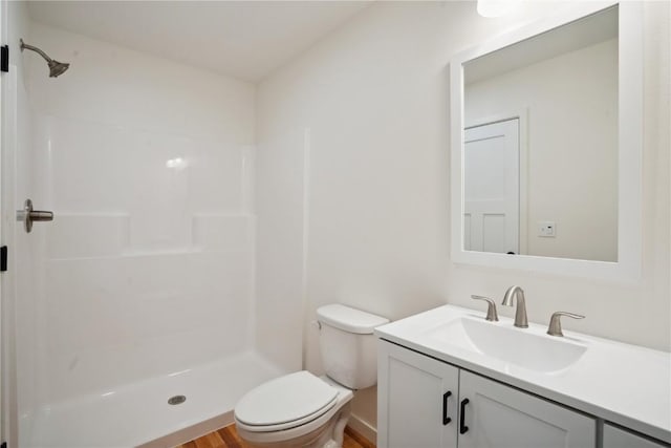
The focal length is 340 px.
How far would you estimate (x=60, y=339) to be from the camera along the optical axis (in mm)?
2098

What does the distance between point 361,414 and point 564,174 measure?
158 centimetres

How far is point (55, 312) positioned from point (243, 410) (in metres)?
1.50

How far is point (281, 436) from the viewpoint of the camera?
4.46 feet

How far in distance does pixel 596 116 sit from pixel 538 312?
0.68 metres

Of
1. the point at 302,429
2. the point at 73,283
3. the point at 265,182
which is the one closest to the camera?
the point at 302,429

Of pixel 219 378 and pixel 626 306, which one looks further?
pixel 219 378

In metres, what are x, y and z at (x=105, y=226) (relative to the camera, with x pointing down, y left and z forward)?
(0.01, 1.52, 2.23)

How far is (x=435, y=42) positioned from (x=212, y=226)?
6.60 feet

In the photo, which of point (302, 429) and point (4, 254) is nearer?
point (4, 254)

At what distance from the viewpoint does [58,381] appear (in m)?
2.09

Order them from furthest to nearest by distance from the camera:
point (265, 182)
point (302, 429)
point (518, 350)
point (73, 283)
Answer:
1. point (265, 182)
2. point (73, 283)
3. point (302, 429)
4. point (518, 350)

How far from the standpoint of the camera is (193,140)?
260 centimetres

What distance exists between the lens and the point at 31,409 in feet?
6.12

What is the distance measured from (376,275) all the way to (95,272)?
5.99 feet

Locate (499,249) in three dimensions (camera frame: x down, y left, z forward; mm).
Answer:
(98, -637, 1313)

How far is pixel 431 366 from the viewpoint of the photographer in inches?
40.9

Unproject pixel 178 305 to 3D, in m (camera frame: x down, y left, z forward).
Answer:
(0.61, 1.17, 2.54)

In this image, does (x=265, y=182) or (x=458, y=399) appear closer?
(x=458, y=399)

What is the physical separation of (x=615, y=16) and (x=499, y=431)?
127 centimetres

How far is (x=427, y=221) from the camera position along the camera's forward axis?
157 centimetres

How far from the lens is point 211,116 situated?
2.70 metres

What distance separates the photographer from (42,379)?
2043 mm
